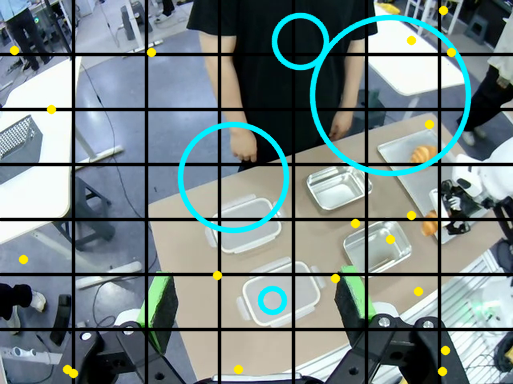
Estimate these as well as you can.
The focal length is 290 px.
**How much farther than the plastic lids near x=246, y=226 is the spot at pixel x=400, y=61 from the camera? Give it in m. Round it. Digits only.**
0.4

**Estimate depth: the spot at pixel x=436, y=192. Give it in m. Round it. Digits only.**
0.5

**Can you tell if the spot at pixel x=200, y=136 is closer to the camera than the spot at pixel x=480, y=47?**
Yes

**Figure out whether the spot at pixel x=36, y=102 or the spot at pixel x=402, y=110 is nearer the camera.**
spot at pixel x=36, y=102

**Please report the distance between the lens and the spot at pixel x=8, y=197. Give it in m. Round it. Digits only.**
0.9

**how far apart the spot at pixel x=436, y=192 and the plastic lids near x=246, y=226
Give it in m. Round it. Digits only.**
0.5

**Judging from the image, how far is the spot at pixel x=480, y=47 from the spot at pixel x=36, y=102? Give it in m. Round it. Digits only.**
5.4

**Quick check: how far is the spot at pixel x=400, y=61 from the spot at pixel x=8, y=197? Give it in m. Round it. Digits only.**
2.0

